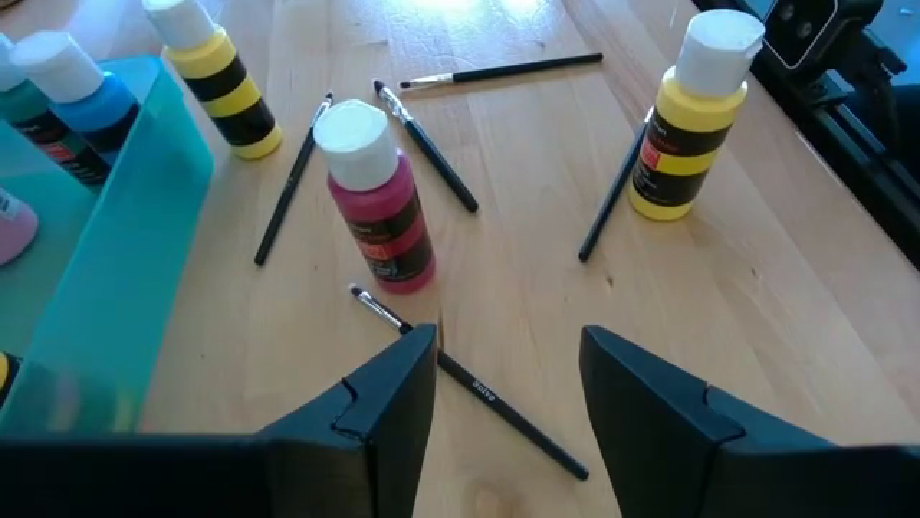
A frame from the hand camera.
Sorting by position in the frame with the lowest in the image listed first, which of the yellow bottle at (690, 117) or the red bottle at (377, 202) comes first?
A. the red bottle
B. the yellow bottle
A

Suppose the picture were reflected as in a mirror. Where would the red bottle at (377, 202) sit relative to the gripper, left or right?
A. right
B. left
A

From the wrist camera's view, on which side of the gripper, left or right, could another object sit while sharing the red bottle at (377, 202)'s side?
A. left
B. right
A

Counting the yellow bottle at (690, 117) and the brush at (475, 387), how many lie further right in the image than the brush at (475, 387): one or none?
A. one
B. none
A

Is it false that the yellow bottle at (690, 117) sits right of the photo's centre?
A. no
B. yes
A

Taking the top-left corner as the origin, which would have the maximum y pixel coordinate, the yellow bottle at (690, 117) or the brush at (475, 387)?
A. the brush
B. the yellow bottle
A

